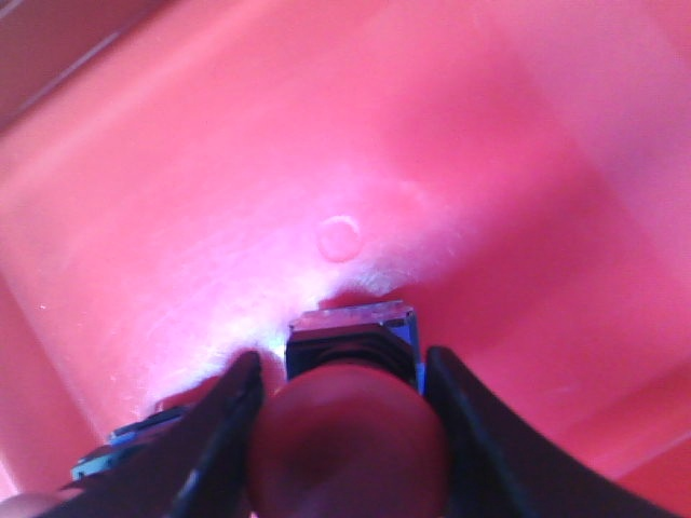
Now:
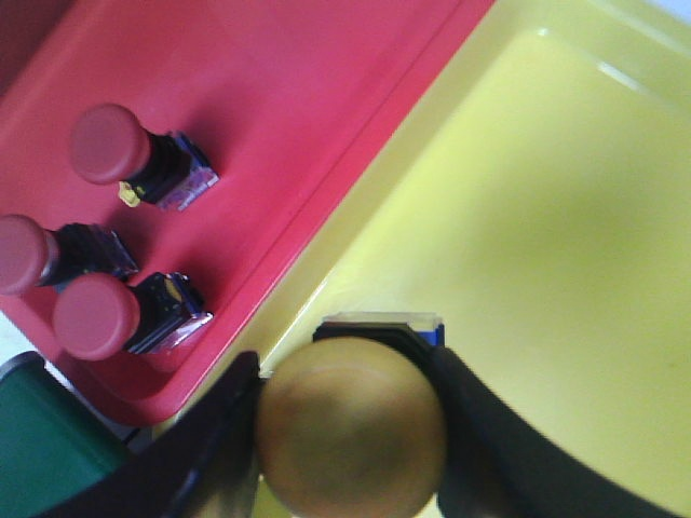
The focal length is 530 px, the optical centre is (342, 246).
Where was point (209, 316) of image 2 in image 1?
out of view
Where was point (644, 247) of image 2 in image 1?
out of view
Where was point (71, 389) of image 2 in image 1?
out of view
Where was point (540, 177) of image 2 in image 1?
out of view
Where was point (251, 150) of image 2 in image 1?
[492, 357]
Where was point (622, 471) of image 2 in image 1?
out of view
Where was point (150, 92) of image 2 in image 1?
[333, 176]
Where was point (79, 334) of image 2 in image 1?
out of view
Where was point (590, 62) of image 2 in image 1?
out of view
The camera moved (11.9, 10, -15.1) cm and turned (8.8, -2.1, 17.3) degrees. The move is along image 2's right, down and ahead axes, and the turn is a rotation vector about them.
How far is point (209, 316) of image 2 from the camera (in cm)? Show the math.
Same point in image 1: out of view, so can't triangulate
Depth by eye: about 30.0 cm
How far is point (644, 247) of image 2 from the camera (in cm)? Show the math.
Same point in image 1: out of view, so can't triangulate
Depth by eye: about 26.4 cm
